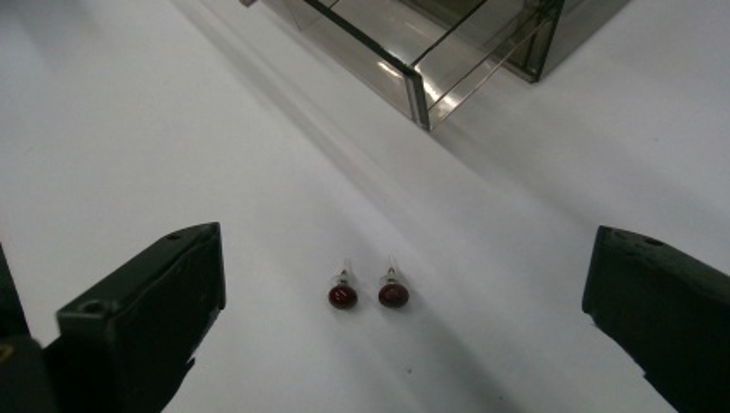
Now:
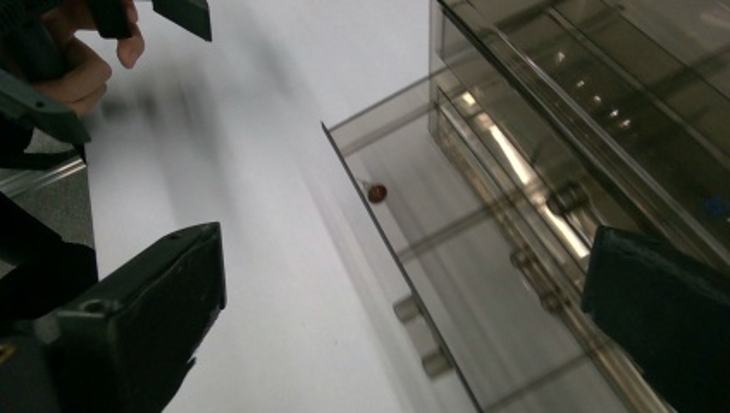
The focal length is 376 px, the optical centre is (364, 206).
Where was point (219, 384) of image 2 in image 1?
[93, 152]
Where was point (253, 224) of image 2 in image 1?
[112, 32]
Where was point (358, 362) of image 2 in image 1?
[221, 90]
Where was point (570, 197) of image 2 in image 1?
out of view
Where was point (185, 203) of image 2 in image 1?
[42, 39]
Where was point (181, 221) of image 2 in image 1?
[40, 52]
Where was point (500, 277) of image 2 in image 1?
out of view
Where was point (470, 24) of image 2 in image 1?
out of view
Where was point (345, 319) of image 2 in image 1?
[205, 66]
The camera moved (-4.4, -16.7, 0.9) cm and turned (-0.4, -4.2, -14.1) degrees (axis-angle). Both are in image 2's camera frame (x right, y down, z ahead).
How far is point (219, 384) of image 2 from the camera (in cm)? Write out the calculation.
Match in image 1: (93, 152)
Lens distortion: small
Corrected for the turn = (93, 152) rotated by (0.4, 4.2, 14.1) degrees = (152, 94)
Shift in y = 94 - 384 = -290 px
Pixels from centre = 94 - 206 = -112 px
Depth = (focal length · move down - pixels from centre · move ahead) / shift = (376 · (-16.7) - (-112) · 0.9) / (-290) = (-6279.2 - (-100.8)) / (-290) = -6178.4 / (-290) = 21.3 cm
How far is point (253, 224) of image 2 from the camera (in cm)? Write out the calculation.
Match in image 1: (112, 32)
Lens distortion: small
Corrected for the turn = (112, 32) rotated by (0.4, 4.2, 14.1) degrees = (197, -15)
Shift in y = -15 - 224 = -239 px
Pixels from centre = -15 - 206 = -221 px
Depth = (focal length · move down - pixels from centre · move ahead) / shift = (376 · (-16.7) - (-221) · 0.9) / (-239) = (-6279.2 - (-198.9)) / (-239) = -6080.3 / (-239) = 25.4 cm
